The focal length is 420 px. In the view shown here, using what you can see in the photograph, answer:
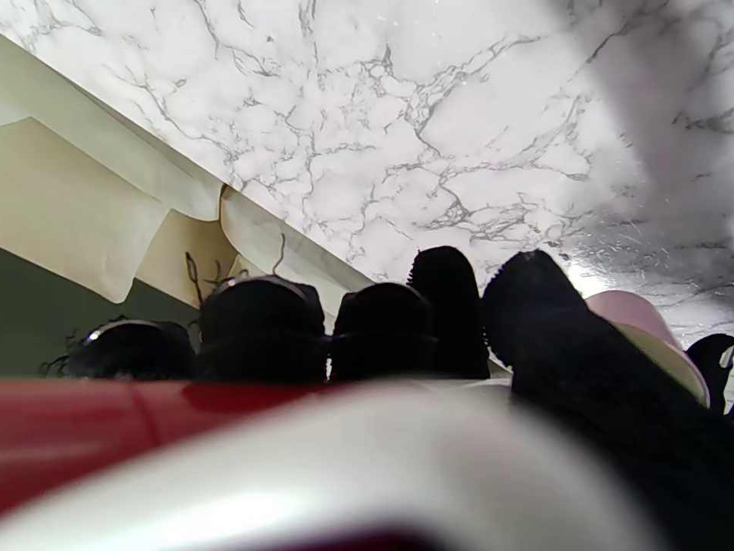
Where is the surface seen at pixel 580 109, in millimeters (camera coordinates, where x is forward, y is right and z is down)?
(268, 135, -104)

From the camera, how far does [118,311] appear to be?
0.523m

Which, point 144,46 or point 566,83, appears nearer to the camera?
point 566,83

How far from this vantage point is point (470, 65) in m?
0.262

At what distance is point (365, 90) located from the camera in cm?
30.5

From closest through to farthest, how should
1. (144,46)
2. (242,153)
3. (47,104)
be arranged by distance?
(144,46), (242,153), (47,104)

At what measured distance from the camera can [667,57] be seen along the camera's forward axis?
224mm

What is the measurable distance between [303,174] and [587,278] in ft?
1.040

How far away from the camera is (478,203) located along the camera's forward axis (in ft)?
1.270

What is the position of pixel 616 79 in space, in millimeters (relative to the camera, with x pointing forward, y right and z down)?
(243, 142, -112)

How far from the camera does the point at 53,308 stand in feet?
1.533

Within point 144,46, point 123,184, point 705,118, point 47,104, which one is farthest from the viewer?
point 123,184

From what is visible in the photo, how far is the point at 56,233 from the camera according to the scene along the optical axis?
1.549 ft

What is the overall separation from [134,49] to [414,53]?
0.232 metres

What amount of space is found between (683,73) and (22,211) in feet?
1.955

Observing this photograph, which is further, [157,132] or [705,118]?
[157,132]

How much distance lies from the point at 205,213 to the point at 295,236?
0.150m

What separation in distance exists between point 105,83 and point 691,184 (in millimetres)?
493

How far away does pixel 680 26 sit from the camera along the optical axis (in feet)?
0.686

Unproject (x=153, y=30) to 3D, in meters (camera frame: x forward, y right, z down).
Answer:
(0.310, -0.161, -0.184)

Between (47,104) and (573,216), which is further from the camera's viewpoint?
(47,104)

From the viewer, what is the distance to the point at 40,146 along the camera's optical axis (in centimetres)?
46.3

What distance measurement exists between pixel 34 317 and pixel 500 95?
20.41 inches
